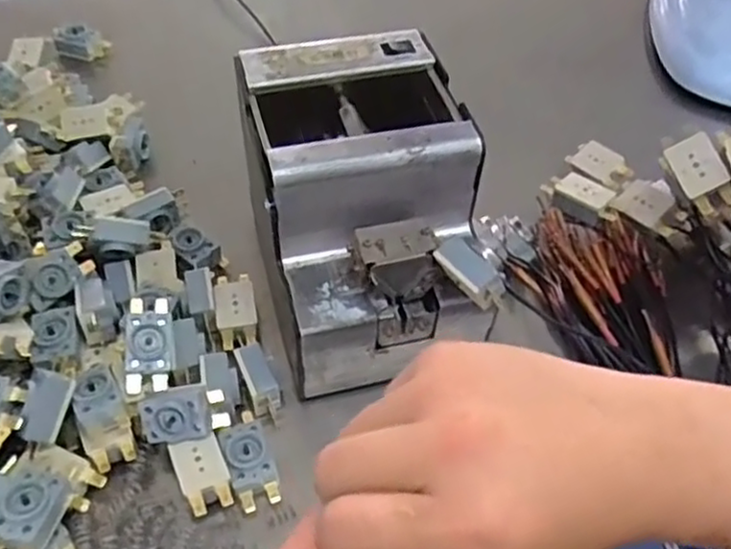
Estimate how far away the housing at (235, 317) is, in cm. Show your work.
Opposite edges: (221, 277), (231, 350)
Physical size ≈ 5.0 cm
Size in pixels = sqrt((231 - 221)^2 + (350 - 277)^2) = 74 px
Focal length ≈ 690 px
Depth = focal length * physical size / size in pixels = 690 * 5.0 / 74 = 46.6 cm
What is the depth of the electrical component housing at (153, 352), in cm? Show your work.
Opposite edges: (136, 297), (139, 395)
Physical size ≈ 5.9 cm
Size in pixels = sqrt((139 - 136)^2 + (395 - 297)^2) = 98 px
Depth = focal length * physical size / size in pixels = 690 * 5.9 / 98 = 41.5 cm
